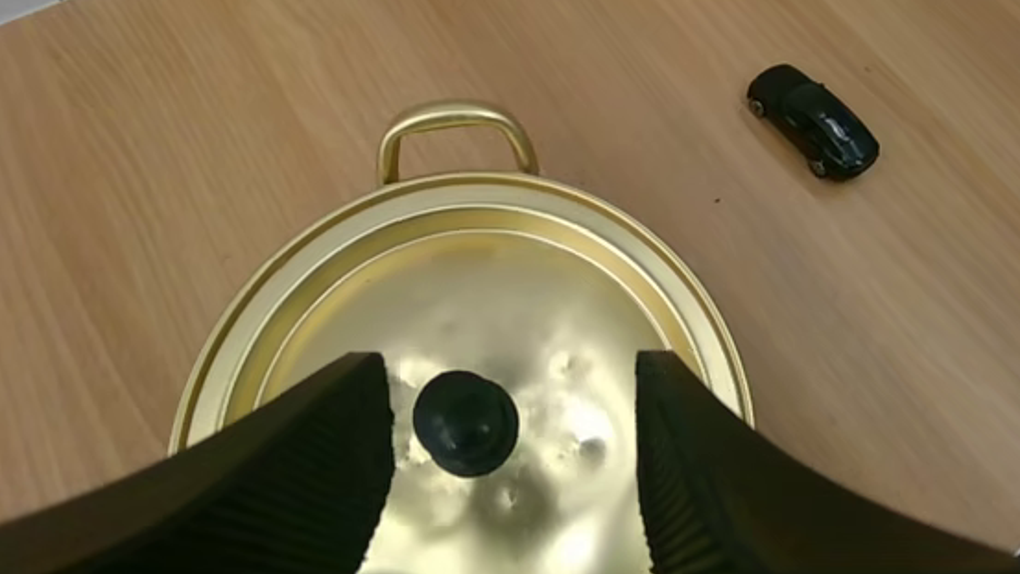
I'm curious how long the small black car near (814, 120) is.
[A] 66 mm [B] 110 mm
A
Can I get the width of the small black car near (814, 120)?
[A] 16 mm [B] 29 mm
B
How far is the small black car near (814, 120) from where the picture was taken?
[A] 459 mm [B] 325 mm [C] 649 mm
B
